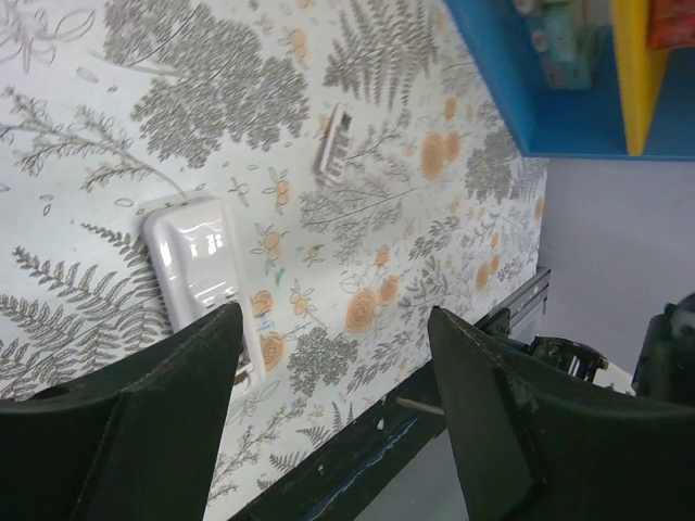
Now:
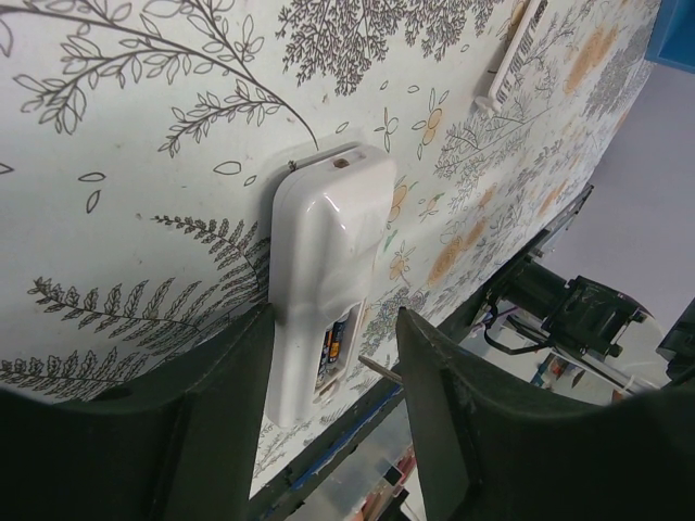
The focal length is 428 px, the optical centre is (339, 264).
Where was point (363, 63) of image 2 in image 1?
[204, 151]
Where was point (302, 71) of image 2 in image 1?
[161, 154]
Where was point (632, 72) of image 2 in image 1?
[514, 166]
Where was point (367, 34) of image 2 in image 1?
[201, 136]
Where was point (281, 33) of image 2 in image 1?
[143, 136]
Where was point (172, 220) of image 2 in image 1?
[92, 228]
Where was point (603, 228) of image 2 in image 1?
[573, 304]
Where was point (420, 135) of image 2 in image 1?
[273, 197]
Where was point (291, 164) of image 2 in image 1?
[167, 205]
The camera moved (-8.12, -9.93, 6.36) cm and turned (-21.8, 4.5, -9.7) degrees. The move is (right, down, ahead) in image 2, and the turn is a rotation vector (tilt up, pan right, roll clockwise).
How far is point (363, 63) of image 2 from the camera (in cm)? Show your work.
Match in image 1: (204, 151)
Lens distortion: small
Corrected for the turn = (204, 151) rotated by (21.8, -4.5, 9.7) degrees = (174, -93)
Parallax in x = 174 - 363 = -189 px
Pixels from centre = 174 - 339 = -165 px
Depth = (focal length * move right - pixels from centre * move ahead) / parallax = (428 * (-8.12) - (-165) * 6.36) / (-189) = (-3475.36 - (-1049.4)) / (-189) = -2425.96 / (-189) = 12.8 cm
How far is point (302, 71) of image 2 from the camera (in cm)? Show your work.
Match in image 1: (161, 154)
Lens distortion: small
Corrected for the turn = (161, 154) rotated by (21.8, -4.5, 9.7) degrees = (118, -102)
Parallax in x = 118 - 302 = -184 px
Pixels from centre = 118 - 339 = -221 px
Depth = (focal length * move right - pixels from centre * move ahead) / parallax = (428 * (-8.12) - (-221) * 6.36) / (-184) = (-3475.36 - (-1405.56)) / (-184) = -2069.8 / (-184) = 11.2 cm
